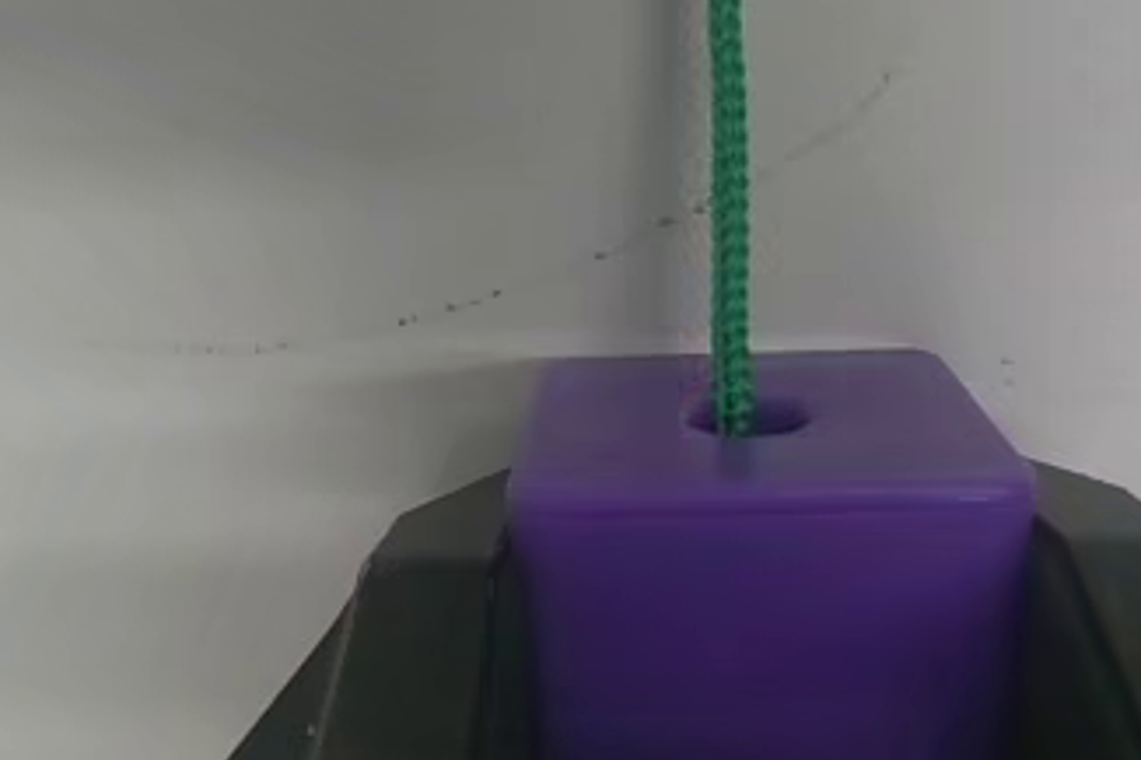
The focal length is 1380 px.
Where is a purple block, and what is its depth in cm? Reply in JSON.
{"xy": [775, 618], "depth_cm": 7.6}
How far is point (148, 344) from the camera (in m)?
0.101
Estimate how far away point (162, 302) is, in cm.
10.0
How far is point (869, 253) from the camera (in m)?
0.096
